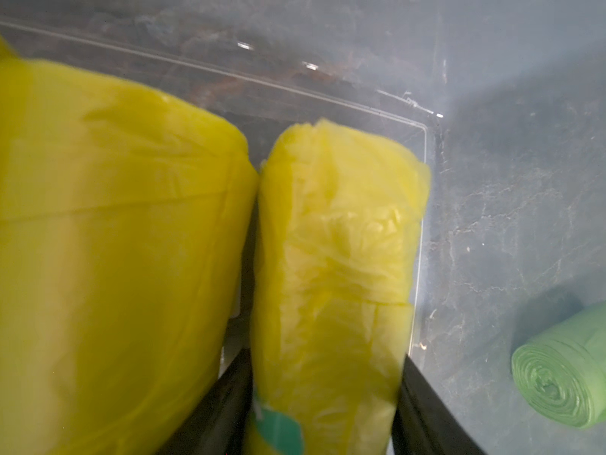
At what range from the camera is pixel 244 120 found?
0.351ft

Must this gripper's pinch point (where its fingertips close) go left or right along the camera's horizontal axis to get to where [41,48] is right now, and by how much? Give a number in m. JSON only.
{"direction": "left", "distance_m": 0.088}

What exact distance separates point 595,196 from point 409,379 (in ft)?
0.939

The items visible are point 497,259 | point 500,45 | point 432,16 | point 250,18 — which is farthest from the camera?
point 497,259

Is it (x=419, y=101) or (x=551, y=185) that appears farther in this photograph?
(x=551, y=185)

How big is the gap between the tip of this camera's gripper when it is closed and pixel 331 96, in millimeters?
110

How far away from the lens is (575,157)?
20.0cm

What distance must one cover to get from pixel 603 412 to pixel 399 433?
190mm

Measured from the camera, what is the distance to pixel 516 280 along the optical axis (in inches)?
7.39

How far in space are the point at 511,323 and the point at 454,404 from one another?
0.242ft

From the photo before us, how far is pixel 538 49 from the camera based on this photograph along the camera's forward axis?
6.58 inches

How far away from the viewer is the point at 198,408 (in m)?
0.067

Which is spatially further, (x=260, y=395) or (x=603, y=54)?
(x=603, y=54)

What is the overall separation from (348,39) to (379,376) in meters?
0.132

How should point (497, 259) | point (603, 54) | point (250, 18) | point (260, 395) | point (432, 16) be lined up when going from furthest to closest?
1. point (603, 54)
2. point (497, 259)
3. point (432, 16)
4. point (250, 18)
5. point (260, 395)

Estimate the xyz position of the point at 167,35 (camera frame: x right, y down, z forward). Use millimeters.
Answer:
(-49, -66, 95)

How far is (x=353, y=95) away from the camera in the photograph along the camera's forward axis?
0.123 meters

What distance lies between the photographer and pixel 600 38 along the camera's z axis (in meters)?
0.196

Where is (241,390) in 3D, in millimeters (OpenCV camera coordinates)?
(-18, 45, 77)

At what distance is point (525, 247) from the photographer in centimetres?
18.7

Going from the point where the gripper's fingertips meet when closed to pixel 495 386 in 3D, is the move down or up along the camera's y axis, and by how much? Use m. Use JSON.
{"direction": "down", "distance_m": 0.068}

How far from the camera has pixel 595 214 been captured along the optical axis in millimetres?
223

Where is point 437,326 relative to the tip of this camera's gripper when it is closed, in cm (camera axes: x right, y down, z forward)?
(8.3, 1.2, 6.6)

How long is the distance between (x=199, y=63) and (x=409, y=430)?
0.137m

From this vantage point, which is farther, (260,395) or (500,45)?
(500,45)

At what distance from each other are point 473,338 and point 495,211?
8.5 cm

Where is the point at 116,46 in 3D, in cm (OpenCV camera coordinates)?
(-6.4, -5.9, 9.0)
